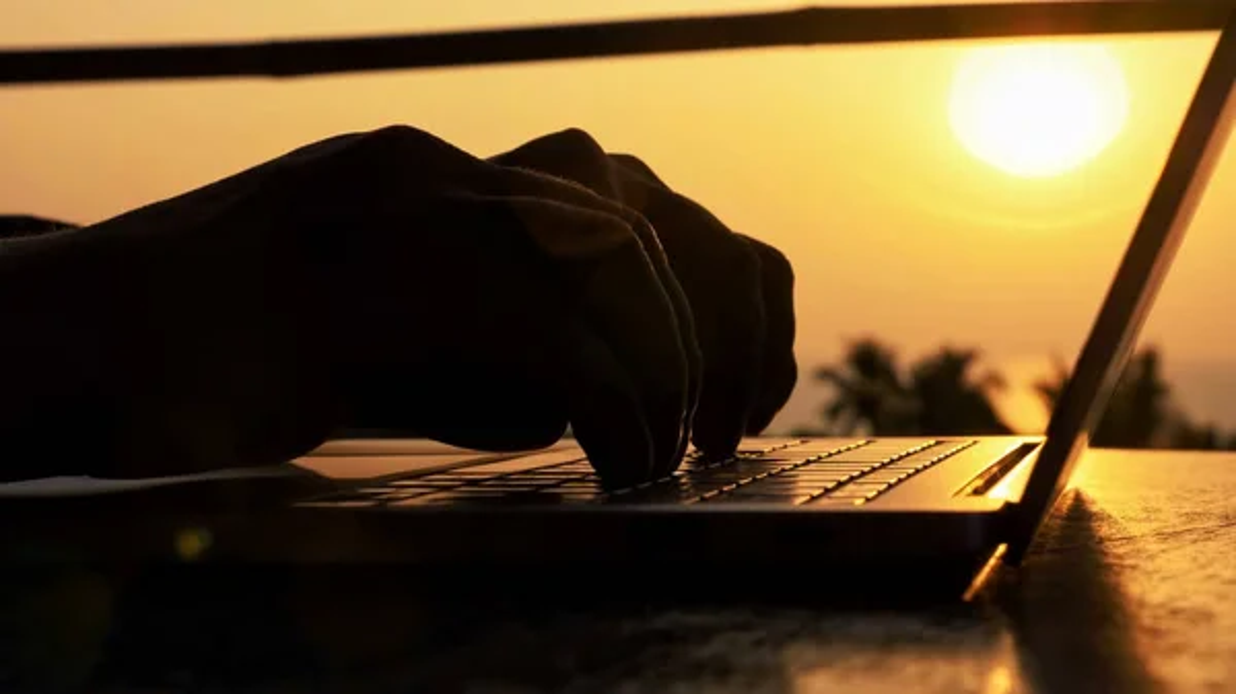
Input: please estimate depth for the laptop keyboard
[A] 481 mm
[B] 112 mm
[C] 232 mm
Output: [A]
